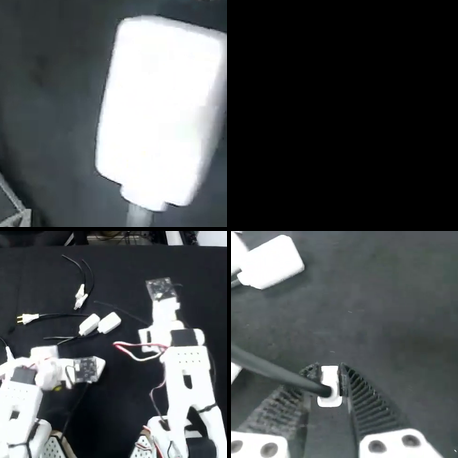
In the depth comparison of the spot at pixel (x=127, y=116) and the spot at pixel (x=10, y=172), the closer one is the spot at pixel (x=127, y=116).
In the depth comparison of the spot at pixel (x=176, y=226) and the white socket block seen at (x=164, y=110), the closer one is the white socket block seen at (x=164, y=110).
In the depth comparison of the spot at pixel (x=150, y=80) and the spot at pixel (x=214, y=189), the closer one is the spot at pixel (x=150, y=80).
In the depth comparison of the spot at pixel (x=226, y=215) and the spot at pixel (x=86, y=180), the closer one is the spot at pixel (x=226, y=215).
